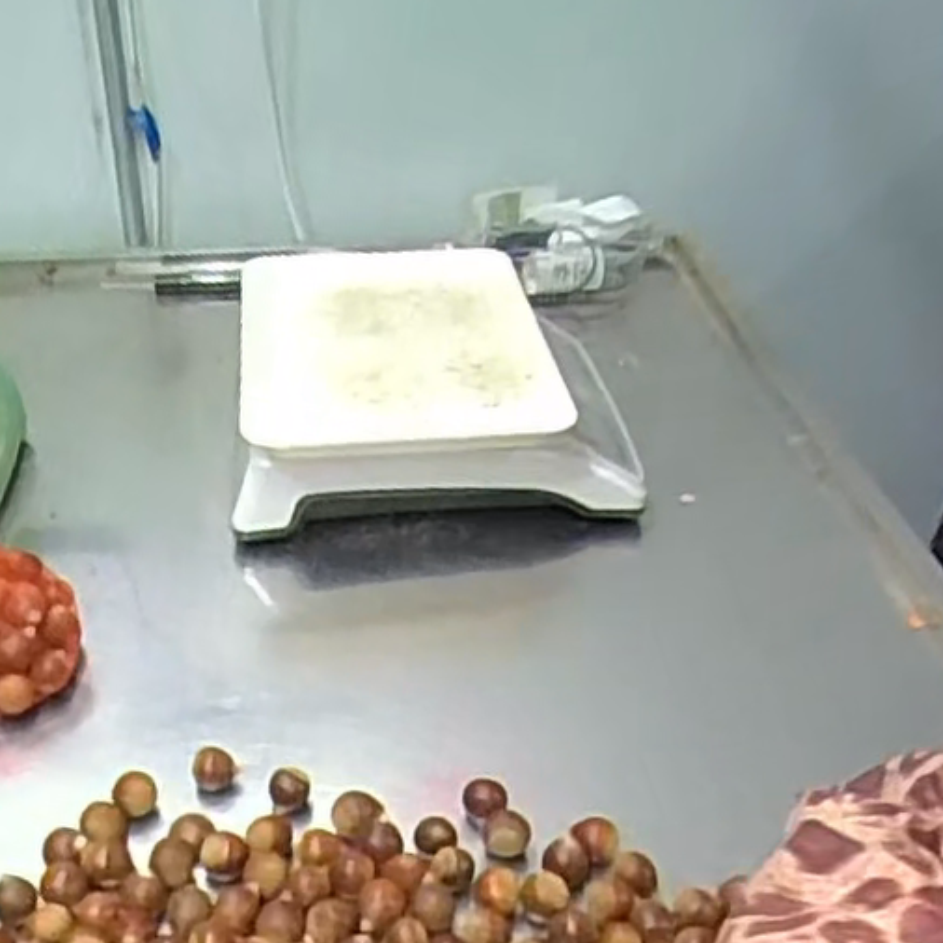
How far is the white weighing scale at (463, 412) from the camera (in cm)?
87.5
